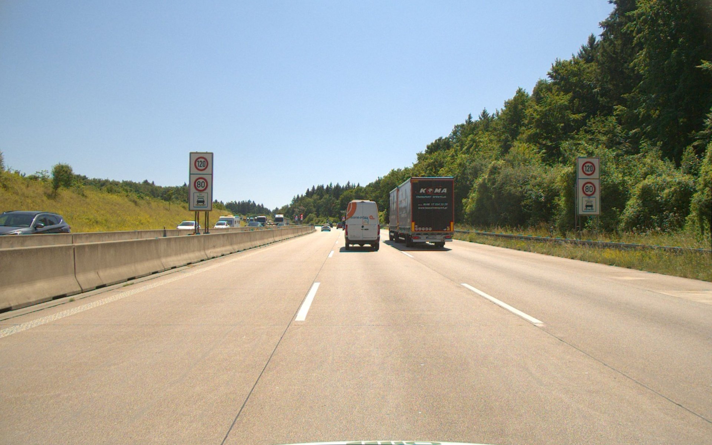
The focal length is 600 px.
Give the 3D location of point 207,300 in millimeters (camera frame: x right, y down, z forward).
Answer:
(-3088, 1556, 12005)

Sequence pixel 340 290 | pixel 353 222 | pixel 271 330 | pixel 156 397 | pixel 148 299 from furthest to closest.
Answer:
1. pixel 353 222
2. pixel 340 290
3. pixel 148 299
4. pixel 271 330
5. pixel 156 397

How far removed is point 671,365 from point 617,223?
26960 mm

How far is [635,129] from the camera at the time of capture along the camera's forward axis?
55.3 meters

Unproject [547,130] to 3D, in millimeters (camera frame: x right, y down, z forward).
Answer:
(23312, -10556, 75053)

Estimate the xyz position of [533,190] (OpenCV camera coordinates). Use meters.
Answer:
(13.07, -2.06, 45.61)

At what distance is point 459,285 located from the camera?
14809mm

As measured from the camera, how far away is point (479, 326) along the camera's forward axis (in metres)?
9.02

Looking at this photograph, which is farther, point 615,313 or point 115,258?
point 115,258

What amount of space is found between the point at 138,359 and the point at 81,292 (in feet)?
23.6

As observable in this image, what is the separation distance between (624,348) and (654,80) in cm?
5451

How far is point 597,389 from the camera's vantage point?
5555mm

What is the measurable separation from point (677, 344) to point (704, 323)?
2.08 metres

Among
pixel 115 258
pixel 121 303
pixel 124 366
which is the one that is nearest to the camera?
pixel 124 366

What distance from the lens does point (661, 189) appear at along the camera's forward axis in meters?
29.7

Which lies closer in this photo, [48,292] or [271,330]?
[271,330]

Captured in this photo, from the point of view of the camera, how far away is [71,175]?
79.5m

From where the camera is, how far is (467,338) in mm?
8030

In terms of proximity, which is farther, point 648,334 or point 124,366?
point 648,334

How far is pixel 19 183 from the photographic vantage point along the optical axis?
63170 mm

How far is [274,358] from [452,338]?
8.36 feet

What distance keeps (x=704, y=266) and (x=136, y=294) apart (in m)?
15.7

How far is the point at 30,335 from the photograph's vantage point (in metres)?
8.19
